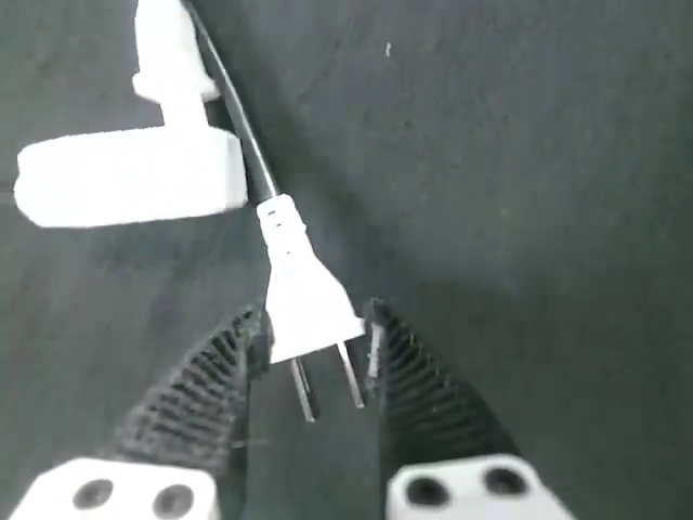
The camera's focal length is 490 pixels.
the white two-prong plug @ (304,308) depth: 124 millimetres
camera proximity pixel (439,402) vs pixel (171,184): Pixel (439,402)
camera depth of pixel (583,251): 147 millimetres
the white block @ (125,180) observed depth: 119 millimetres
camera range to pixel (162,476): 75 millimetres
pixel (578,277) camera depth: 148 millimetres
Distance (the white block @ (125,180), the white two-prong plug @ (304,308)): 53 millimetres
